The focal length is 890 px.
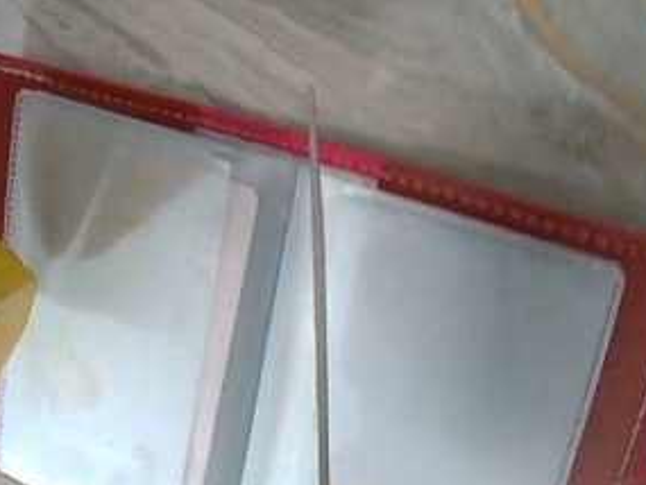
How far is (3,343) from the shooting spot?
0.564 ft

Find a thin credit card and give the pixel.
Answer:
(318, 307)

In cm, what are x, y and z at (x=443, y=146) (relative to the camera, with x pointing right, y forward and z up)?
(2.2, 16.3, 1.8)

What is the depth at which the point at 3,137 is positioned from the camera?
202mm

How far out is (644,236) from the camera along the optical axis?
14.9cm

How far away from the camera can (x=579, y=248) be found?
155mm

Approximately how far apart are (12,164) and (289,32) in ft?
0.244

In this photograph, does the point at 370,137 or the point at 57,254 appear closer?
the point at 370,137

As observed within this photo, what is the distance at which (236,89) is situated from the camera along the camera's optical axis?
0.586 feet

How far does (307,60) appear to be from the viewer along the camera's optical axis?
17.1 centimetres

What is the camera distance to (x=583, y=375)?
0.523 ft

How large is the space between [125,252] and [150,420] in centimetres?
3.7

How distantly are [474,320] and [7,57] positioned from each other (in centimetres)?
12.1

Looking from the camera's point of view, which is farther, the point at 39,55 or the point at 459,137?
the point at 39,55

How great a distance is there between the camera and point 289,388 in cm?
18.0

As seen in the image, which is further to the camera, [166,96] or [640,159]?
[166,96]

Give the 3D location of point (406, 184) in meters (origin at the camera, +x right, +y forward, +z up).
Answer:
(0.016, 0.166, 0.011)
